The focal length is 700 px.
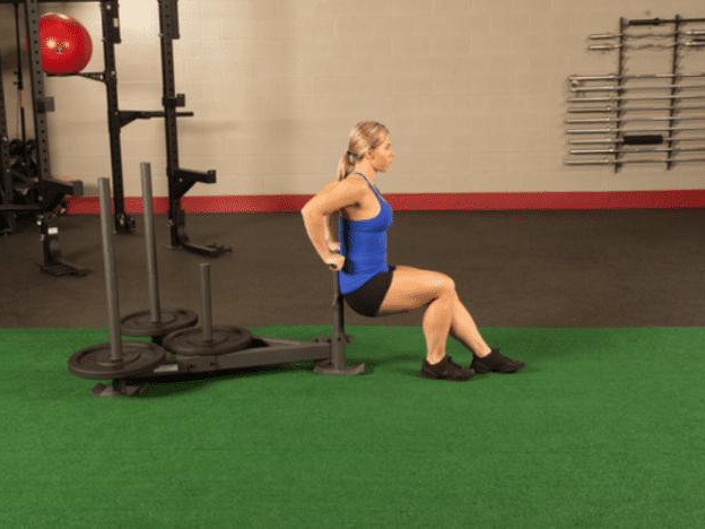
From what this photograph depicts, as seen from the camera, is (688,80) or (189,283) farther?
(688,80)

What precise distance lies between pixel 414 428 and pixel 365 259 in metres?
0.67

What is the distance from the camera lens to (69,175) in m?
7.45

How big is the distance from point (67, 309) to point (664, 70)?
635 cm

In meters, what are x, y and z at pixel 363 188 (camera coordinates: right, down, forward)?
(0.04, -0.27, 2.52)

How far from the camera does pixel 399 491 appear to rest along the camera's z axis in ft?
6.20

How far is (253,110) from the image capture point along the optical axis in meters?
7.44

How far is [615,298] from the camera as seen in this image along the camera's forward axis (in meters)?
4.00

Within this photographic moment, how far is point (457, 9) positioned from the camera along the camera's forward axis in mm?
7294

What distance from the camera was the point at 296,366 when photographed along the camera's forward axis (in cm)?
287

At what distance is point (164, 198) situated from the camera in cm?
747

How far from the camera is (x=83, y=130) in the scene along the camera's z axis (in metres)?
7.39

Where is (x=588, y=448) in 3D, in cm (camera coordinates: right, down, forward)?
(71, 55, 212)

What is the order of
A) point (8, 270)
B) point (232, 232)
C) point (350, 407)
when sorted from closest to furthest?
point (350, 407) → point (8, 270) → point (232, 232)

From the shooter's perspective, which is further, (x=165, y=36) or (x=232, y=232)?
(x=232, y=232)

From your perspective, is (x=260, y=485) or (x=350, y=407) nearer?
(x=260, y=485)

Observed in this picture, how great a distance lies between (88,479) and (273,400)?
731 mm

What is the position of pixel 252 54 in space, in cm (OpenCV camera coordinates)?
(-104, -219, 733)

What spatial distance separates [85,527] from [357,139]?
60.8 inches

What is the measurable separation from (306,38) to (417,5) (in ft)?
3.92

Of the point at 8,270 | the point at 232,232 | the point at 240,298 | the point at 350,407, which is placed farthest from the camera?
the point at 232,232

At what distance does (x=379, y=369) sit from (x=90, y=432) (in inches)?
44.5

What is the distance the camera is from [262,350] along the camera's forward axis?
273 cm
